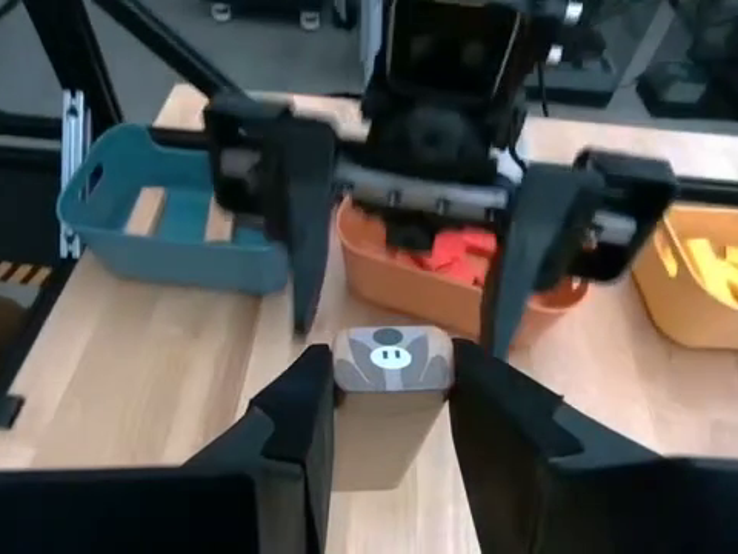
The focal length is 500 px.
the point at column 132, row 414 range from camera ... 0.371 m
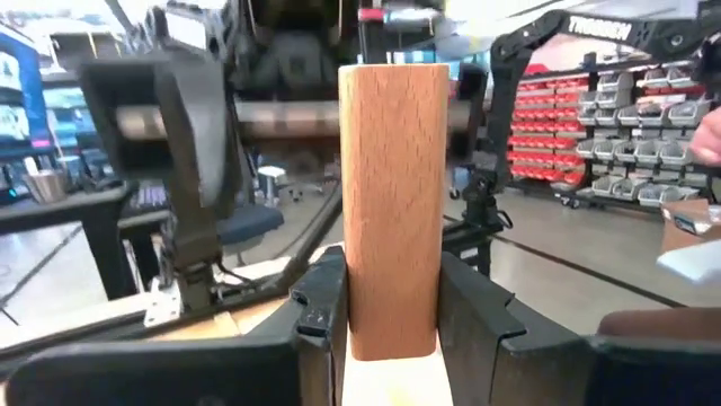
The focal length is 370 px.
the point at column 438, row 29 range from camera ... 5.012 m
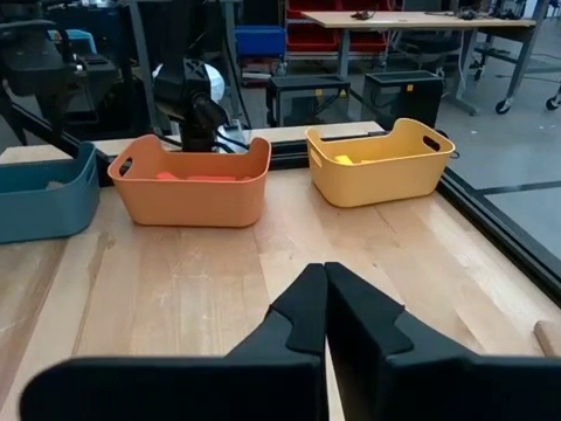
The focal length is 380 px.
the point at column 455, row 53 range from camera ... 3.554 m
